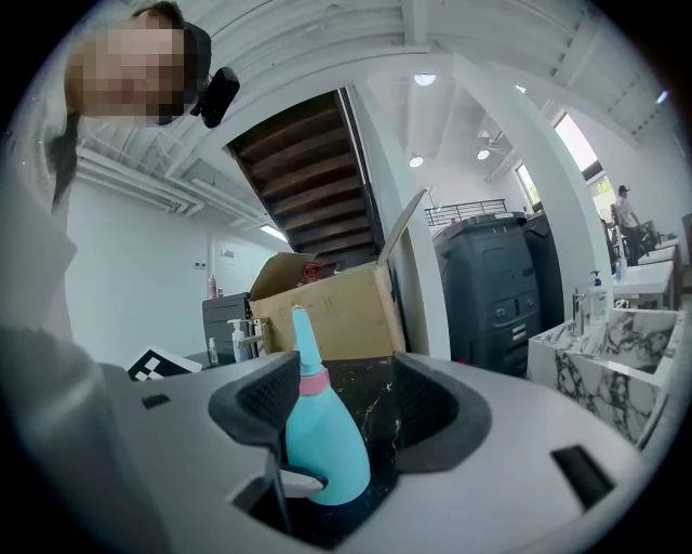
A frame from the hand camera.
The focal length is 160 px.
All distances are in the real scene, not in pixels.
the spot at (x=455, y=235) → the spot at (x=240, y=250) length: 3.22 metres
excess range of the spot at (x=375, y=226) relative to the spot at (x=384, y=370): 1.72 metres
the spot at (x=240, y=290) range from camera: 2.61 metres
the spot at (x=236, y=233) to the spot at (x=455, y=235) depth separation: 1.92 metres
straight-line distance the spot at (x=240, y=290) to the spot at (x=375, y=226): 2.51 metres
